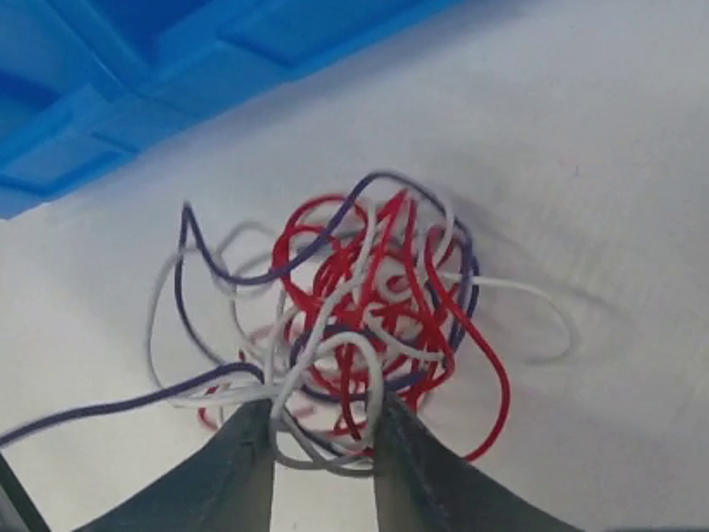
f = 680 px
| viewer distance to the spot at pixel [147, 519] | 0.078 m. |
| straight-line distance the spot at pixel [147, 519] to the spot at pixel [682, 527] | 0.131 m. |
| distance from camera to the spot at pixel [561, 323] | 0.181 m. |
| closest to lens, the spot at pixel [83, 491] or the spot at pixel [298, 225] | The spot at pixel [298, 225]. |
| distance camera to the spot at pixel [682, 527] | 0.154 m. |
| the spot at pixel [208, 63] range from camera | 0.210 m. |
